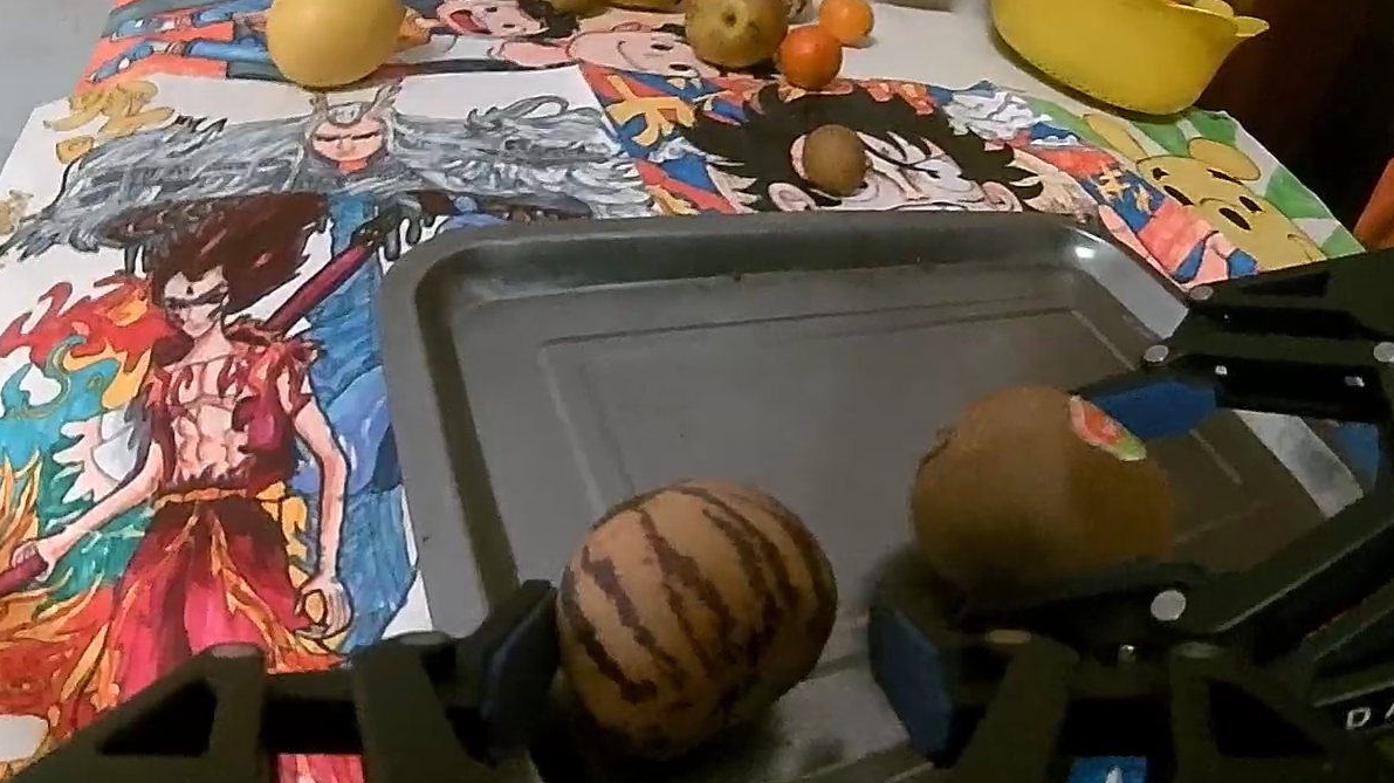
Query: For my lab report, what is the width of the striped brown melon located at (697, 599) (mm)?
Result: Around 51mm.
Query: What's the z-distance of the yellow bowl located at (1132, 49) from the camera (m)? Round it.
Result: Around 0.49m.
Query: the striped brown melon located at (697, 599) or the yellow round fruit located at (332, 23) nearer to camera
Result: The striped brown melon.
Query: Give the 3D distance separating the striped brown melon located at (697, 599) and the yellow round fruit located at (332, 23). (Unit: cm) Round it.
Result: Around 30cm.
